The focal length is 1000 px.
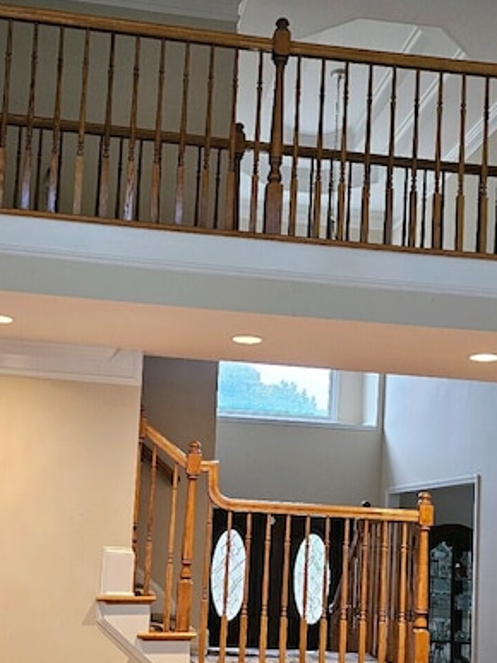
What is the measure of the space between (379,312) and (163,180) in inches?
97.5

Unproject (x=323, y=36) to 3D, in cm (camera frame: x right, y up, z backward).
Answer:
(55, 217, -788)

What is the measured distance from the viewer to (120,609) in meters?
5.27

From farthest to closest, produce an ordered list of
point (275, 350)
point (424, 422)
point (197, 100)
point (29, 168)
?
point (424, 422), point (197, 100), point (275, 350), point (29, 168)

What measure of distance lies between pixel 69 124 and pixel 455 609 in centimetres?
679

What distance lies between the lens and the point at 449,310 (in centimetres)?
444

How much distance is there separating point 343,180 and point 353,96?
3.91 m

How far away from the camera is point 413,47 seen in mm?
7845

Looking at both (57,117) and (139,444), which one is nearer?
(57,117)

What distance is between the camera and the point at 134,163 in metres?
4.28

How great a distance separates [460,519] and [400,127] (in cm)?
389

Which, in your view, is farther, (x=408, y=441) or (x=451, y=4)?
(x=408, y=441)

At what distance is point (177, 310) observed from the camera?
4323 mm

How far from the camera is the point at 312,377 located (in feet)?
34.6

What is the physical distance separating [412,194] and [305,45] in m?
0.79

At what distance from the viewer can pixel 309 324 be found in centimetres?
445

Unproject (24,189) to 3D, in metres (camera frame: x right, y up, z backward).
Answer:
(-0.93, 0.58, -4.21)

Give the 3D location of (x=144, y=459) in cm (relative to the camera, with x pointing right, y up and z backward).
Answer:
(-68, -84, -648)

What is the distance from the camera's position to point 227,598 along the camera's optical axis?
528 centimetres

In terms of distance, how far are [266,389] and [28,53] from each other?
4932 millimetres

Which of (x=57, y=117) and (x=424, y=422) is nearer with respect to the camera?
(x=57, y=117)

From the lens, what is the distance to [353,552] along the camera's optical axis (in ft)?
18.3

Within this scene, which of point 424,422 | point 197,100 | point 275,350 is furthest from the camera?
point 424,422
